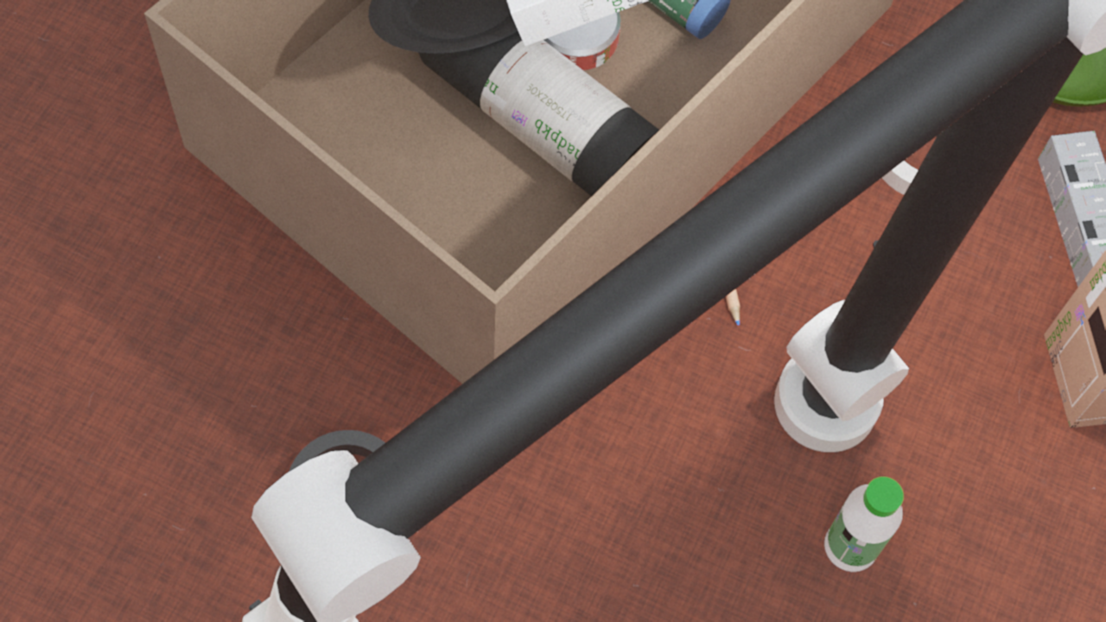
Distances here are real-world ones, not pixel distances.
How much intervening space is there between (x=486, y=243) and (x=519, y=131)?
10.9cm

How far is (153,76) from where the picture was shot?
166.8 centimetres

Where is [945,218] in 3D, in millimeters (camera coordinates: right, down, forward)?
(277, -65, 1204)

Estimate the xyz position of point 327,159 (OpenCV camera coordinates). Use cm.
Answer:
(-18.3, -12.3, 138.4)

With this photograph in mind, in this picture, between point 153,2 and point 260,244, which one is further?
point 153,2

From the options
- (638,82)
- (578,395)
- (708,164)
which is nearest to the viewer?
(578,395)

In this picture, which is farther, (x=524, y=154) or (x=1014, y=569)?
(x=524, y=154)

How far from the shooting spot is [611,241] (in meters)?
1.48

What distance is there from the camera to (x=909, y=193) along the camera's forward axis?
4.018 ft

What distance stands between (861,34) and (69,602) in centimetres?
93.0

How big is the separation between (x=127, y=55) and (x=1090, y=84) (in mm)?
955

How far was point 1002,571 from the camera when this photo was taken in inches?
58.60

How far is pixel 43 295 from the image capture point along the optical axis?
1.56 meters

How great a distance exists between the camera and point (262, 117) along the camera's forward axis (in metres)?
1.41

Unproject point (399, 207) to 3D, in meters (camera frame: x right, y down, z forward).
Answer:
(-0.145, -0.098, 1.614)

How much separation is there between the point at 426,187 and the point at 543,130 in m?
0.13

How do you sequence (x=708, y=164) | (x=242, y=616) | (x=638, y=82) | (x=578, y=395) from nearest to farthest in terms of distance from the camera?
1. (x=578, y=395)
2. (x=242, y=616)
3. (x=708, y=164)
4. (x=638, y=82)

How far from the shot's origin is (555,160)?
5.212 ft

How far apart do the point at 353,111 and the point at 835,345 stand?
54.1 cm

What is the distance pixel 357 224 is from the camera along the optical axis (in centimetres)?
143.4

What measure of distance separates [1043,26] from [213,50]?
821mm

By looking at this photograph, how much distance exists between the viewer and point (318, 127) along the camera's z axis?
1.65 m
